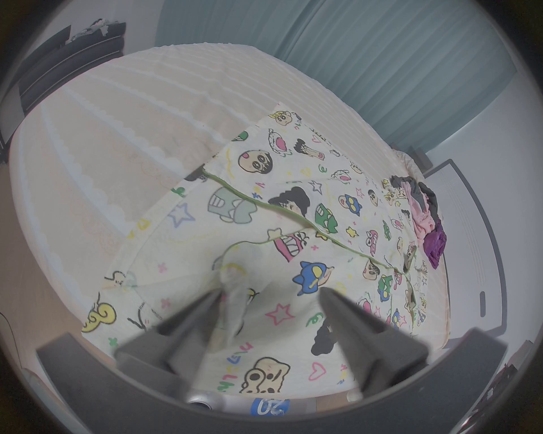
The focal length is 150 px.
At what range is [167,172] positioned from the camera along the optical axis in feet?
0.421

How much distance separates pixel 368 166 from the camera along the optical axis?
40.1 centimetres

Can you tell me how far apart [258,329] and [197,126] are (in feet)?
0.806

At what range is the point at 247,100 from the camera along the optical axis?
25.5cm

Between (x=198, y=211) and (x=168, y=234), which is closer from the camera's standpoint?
(x=168, y=234)

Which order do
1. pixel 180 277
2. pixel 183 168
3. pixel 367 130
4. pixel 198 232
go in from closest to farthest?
pixel 180 277 < pixel 198 232 < pixel 183 168 < pixel 367 130

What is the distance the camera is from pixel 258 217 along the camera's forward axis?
0.149 m

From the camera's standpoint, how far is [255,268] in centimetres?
12.5

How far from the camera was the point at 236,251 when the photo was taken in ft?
0.408

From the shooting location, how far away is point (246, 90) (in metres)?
0.278

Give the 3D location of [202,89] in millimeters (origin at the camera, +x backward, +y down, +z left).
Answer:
(-212, -249, 134)

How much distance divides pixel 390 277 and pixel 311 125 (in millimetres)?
384

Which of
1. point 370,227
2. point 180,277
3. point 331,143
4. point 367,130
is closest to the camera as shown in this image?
point 180,277

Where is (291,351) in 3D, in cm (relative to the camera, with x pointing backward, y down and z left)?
(-10.5, 12.3, -1.9)

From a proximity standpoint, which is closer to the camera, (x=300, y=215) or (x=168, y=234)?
(x=168, y=234)

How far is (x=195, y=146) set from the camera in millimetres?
157

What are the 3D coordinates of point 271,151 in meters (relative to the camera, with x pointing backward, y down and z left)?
(-0.205, -0.096, 0.000)

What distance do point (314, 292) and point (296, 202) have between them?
0.338 ft

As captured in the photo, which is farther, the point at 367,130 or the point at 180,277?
the point at 367,130

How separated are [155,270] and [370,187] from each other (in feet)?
1.309

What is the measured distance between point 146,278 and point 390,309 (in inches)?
13.59

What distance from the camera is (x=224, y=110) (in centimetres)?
21.0

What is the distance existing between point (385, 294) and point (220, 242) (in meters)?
0.279
